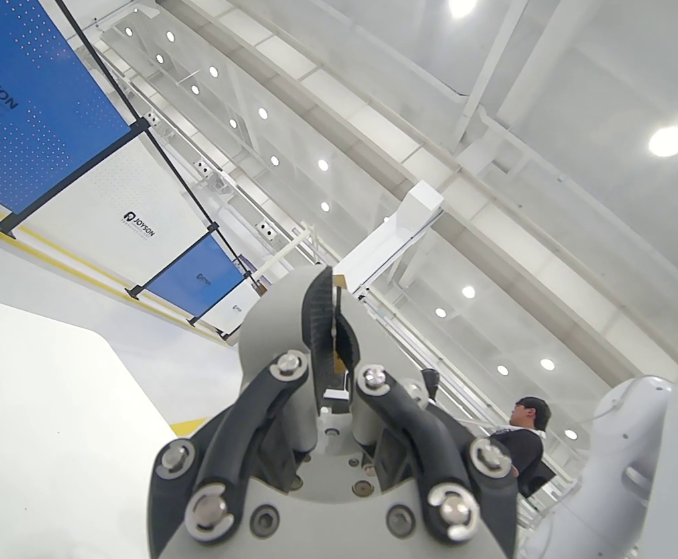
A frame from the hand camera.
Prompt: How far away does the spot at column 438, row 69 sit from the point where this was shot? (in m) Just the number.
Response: 5.14

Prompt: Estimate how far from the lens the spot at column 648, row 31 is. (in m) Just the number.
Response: 3.00

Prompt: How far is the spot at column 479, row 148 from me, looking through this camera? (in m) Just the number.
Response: 5.25

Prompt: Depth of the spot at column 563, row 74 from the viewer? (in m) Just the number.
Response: 3.83

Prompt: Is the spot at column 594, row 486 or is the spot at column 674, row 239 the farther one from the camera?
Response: spot at column 674, row 239

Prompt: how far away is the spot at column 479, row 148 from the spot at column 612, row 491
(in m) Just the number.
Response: 5.79

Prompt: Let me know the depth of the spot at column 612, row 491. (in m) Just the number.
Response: 0.36

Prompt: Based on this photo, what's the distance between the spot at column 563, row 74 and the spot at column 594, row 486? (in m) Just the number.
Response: 5.06

